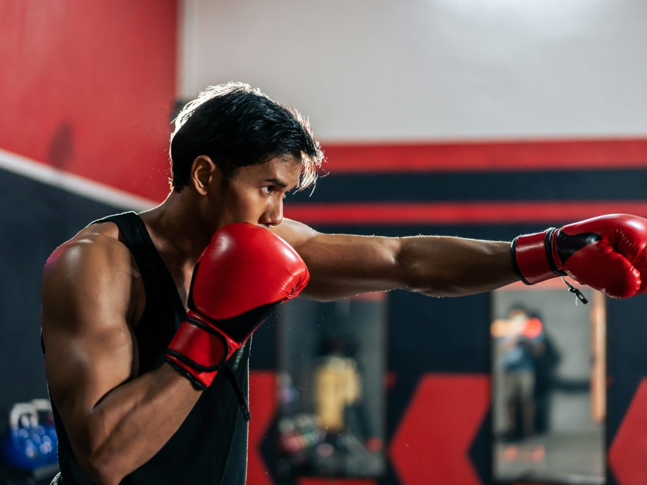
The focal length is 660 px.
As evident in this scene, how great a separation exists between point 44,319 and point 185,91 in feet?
12.8

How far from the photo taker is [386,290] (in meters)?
1.82

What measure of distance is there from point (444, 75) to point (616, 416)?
8.22 ft

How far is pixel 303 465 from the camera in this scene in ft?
14.3

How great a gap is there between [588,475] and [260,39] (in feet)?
12.2

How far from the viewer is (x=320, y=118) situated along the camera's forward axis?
15.5ft

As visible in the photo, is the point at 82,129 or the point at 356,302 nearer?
the point at 82,129

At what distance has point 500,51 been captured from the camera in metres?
4.57

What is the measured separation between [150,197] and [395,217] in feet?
5.58

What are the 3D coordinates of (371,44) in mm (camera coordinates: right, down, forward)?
(346, -1426, 4724)

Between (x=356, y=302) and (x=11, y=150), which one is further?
(x=356, y=302)

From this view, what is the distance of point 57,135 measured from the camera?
336 cm

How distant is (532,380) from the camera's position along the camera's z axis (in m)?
4.13

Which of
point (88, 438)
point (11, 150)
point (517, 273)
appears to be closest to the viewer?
point (88, 438)

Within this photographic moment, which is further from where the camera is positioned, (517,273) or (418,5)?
(418,5)

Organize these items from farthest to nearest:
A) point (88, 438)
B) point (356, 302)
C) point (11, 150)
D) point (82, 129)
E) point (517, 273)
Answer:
point (356, 302)
point (82, 129)
point (11, 150)
point (517, 273)
point (88, 438)

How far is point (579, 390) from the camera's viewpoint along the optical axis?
161 inches

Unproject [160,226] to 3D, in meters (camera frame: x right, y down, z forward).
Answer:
(-0.38, -0.04, 1.52)

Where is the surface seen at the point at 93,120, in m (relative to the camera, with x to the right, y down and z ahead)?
(-1.30, -0.69, 3.71)

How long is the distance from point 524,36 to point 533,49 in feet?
0.37

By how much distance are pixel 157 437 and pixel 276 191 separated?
60cm

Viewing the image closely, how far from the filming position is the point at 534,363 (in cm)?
413

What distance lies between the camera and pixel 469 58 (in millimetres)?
4594
